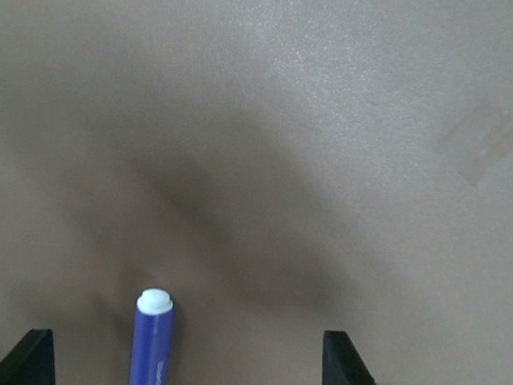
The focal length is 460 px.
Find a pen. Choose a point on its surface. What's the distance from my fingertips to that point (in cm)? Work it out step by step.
Where the fingertips would meet: pixel (189, 341), depth ≈ 16.4 cm
Pen: pixel (151, 370), depth ≈ 19.1 cm
Forward = object depth - fingertip depth = 19.1 - 16.4 = 2.7 cm
Right of the fingertips ≈ -1.8 cm
Down from the fingertips ≈ 2.2 cm
Total distance = sqrt(forward^2 + right^2 + down^2) = sqrt(2.7^2 + (-1.8)^2 + 2.2^2) = 3.9 cm
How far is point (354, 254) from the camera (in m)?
0.18
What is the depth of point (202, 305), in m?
0.19
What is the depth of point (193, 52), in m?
0.18
